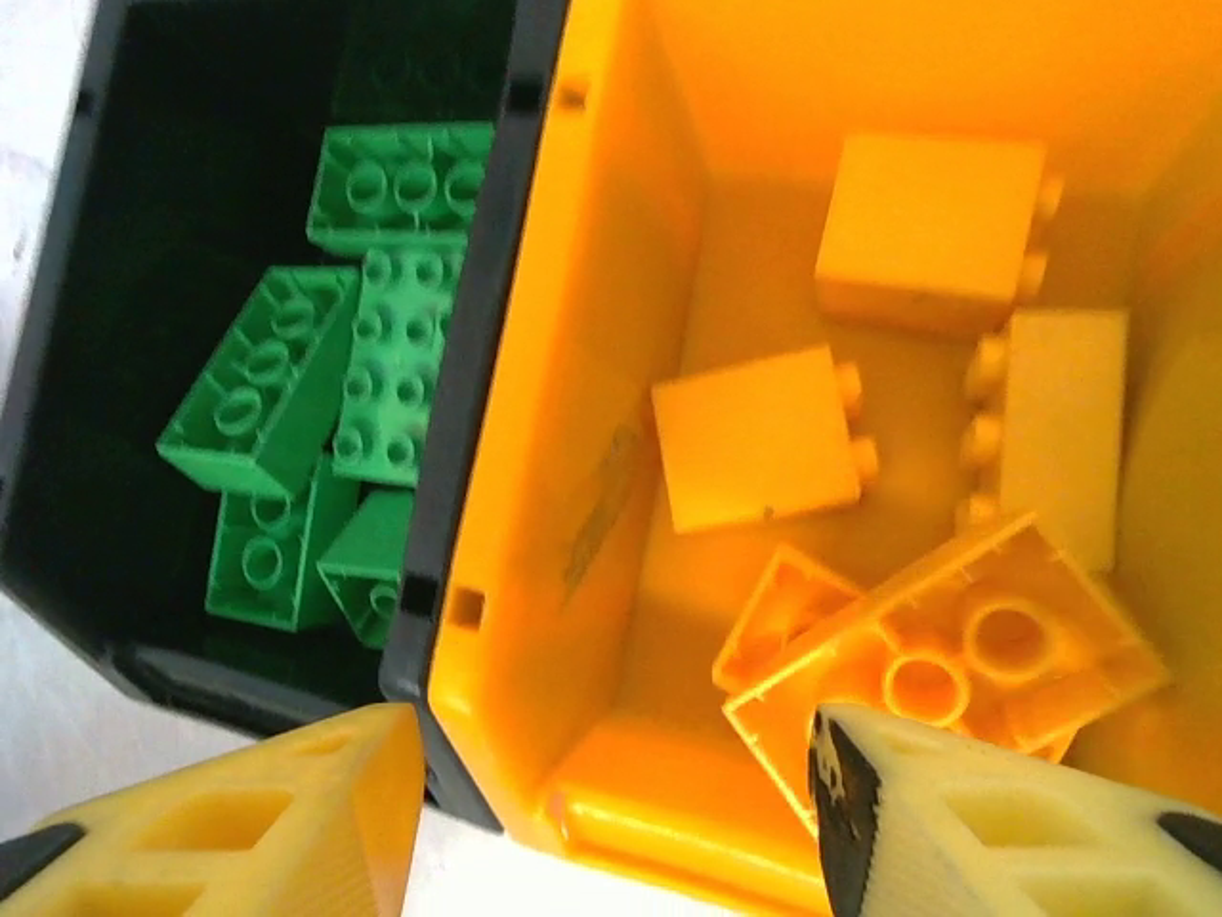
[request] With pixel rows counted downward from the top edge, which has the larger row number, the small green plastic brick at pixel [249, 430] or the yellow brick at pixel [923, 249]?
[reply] the small green plastic brick
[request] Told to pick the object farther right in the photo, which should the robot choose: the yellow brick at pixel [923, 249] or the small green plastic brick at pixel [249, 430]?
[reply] the yellow brick
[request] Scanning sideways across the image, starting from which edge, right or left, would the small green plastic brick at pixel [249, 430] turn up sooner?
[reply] left
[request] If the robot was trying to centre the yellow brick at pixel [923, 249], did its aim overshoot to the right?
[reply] no
